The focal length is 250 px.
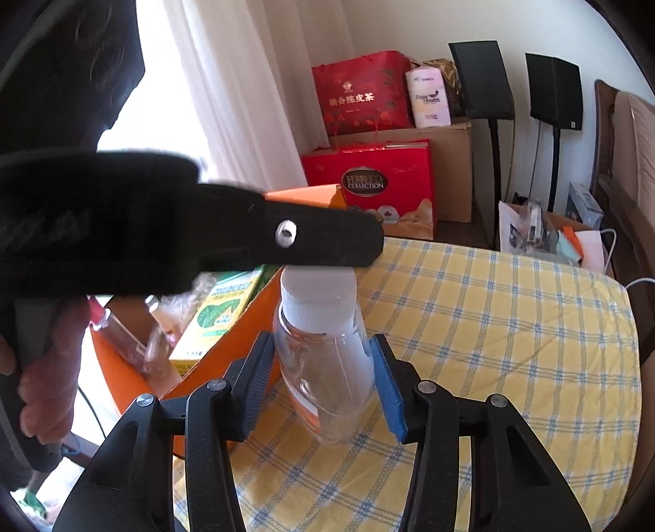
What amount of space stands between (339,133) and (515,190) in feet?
2.219

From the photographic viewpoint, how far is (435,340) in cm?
19.7

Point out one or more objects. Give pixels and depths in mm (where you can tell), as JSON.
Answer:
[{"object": "clear plastic bottle", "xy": [324, 360]}, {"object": "yellow checked cloth", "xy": [512, 327], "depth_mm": 175}, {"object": "white cap", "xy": [317, 297], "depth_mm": 90}]

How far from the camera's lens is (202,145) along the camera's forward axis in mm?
336

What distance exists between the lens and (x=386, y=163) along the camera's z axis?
506mm

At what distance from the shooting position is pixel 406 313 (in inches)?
9.03

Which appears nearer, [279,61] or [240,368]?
[240,368]

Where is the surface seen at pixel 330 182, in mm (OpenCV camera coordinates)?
(25, -226, 612)

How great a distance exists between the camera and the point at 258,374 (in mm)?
85

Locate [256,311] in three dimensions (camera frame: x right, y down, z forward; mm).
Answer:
(-41, 25, 156)

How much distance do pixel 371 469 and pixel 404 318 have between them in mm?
140

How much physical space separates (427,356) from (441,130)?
525mm

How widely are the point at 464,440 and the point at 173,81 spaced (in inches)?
22.21

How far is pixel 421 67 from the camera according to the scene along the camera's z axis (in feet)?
1.387

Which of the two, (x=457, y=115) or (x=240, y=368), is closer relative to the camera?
(x=240, y=368)

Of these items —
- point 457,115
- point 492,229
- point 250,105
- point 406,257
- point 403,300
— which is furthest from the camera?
point 492,229

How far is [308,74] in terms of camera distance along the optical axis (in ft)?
1.645

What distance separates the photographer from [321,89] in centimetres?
52.2
